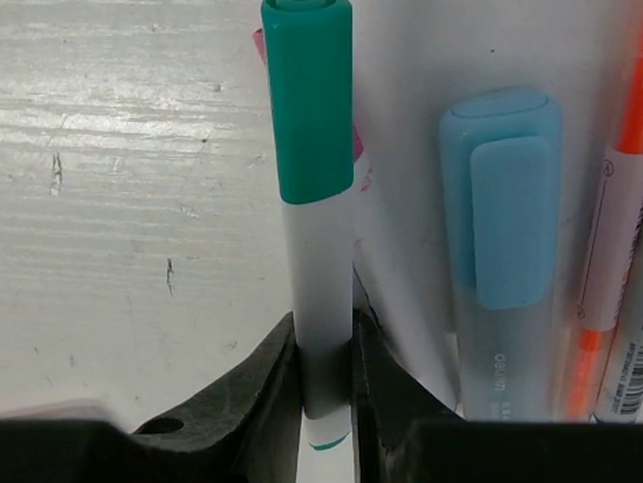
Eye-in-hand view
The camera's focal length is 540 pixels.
### Of the spot at pixel [366, 44] and the spot at pixel [96, 323], which one is farther from the camera?
the spot at pixel [96, 323]

### What's the range from the camera to the spot at pixel [333, 303] (metres)? No need to be exact.
Its depth is about 0.12 m.

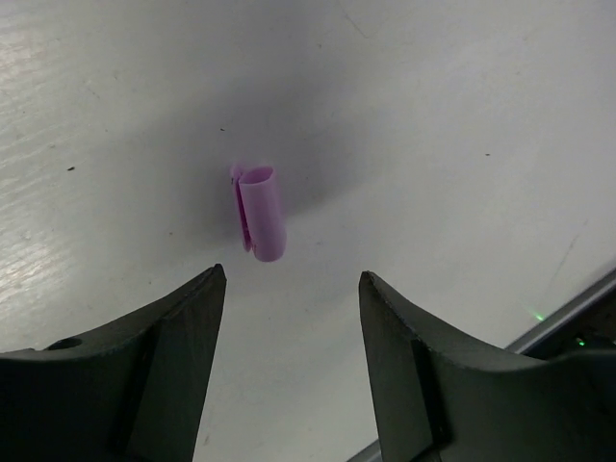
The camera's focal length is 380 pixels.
### Of the spot at pixel [517, 325] and the spot at pixel [132, 351], which one is farther from the camera?
the spot at pixel [517, 325]

### What's the range from the camera to the spot at pixel [163, 56] (metres)? No need to be exact.
Its depth is about 0.14 m.

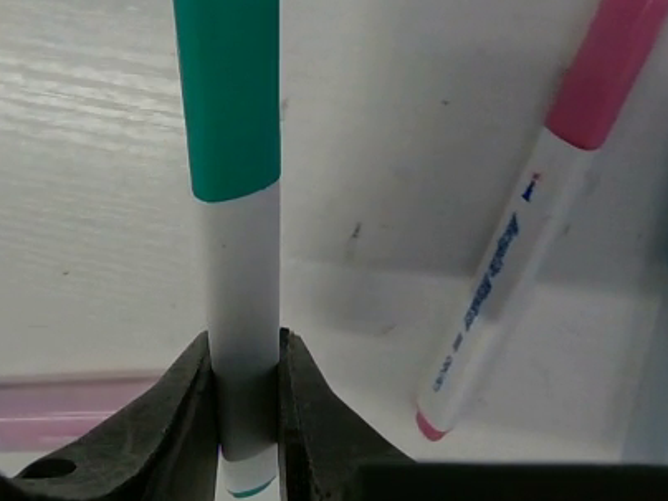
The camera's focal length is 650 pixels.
### Of the spot at pixel [591, 50] and the spot at pixel [384, 267], which one is farther from the camera?
the spot at pixel [384, 267]

### What's the range from the camera to the spot at pixel [391, 391] (metres)? No need to be exact.
Its depth is about 0.19 m.

